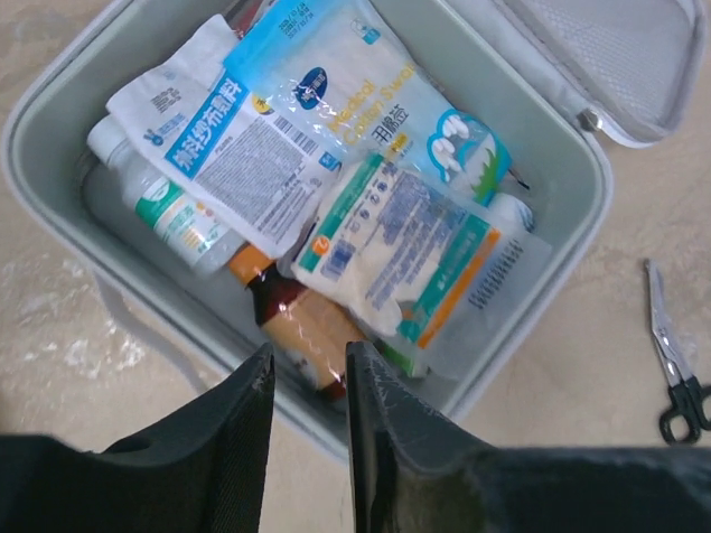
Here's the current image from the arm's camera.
How far is the green-edged packet near (400, 244) to the white bottle near (156, 197)? Tell me briefly.

Best guess: 5.2 inches.

How far do you reckon the brown bottle near (302, 323) is from the blue-and-white packet near (366, 93)? Answer in a sentence.

It comes to 5.4 inches.

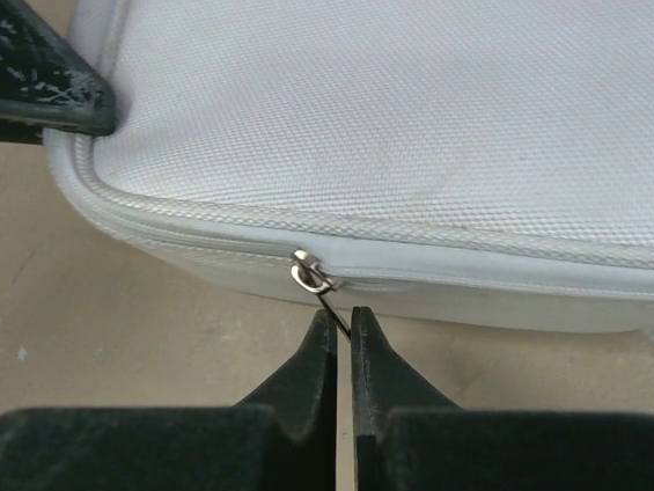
How far is the slider near (310, 273) to the spot at pixel (86, 44)? Tell me briefly.

Best guess: 4.2 inches.

How far do you reckon the spot at pixel (35, 43) is from the spot at pixel (543, 286)? Answer in a sentence.

It comes to 5.9 inches.

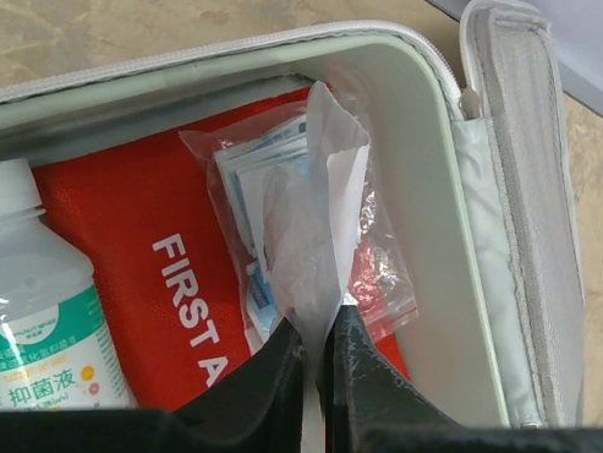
How far is the red first-aid pouch near (147, 260) to the kit wall near (440, 174)? Tell me briefly.

Best guess: 5.0 inches.

How far do you reckon the spot at pixel (368, 198) is from the white bottle near (12, 284)? Answer in a sentence.

It comes to 5.9 inches.

